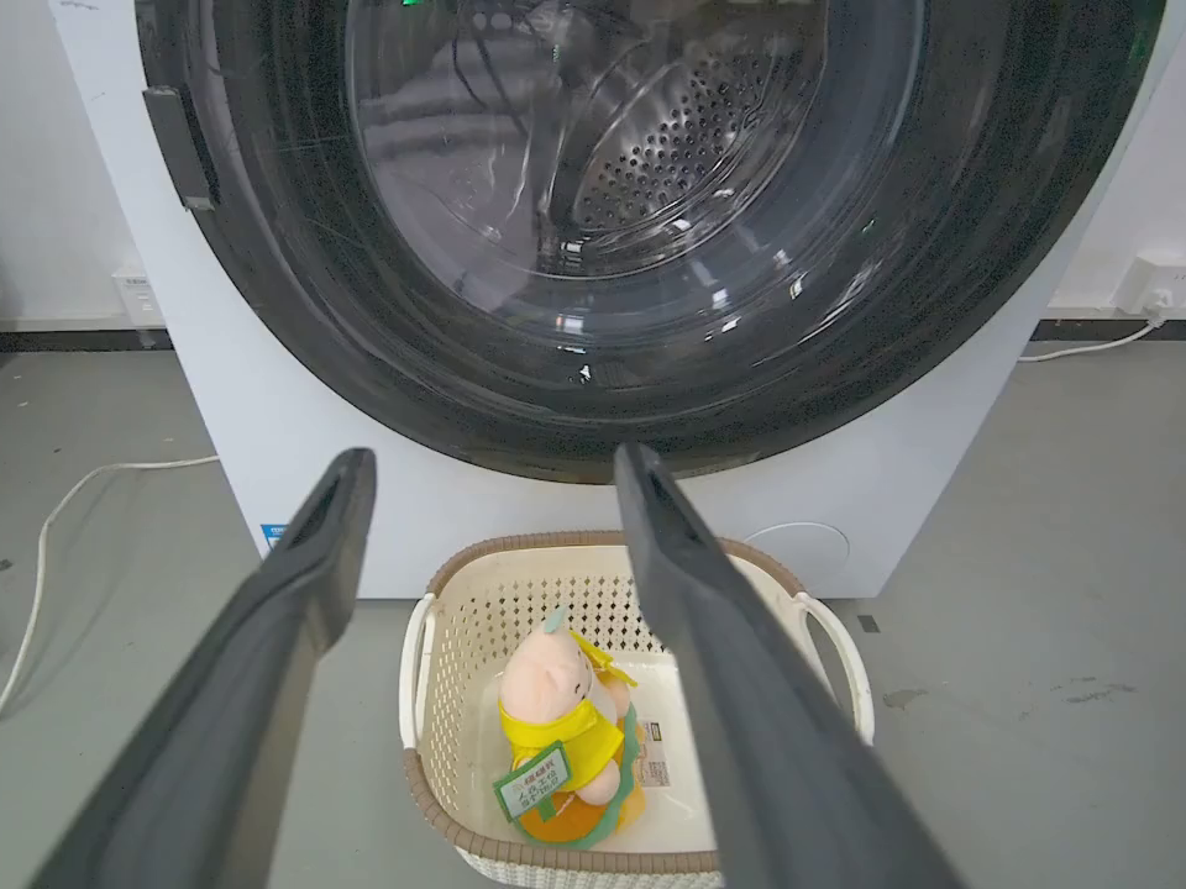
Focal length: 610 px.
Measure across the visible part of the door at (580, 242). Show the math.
Physical size: about 47.1 cm
Edges: (209, 242), (1055, 242)
Apparent size = 1055 - 209 = 846 px
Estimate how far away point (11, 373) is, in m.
1.08
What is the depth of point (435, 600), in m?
0.47
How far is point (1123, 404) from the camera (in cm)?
87.3
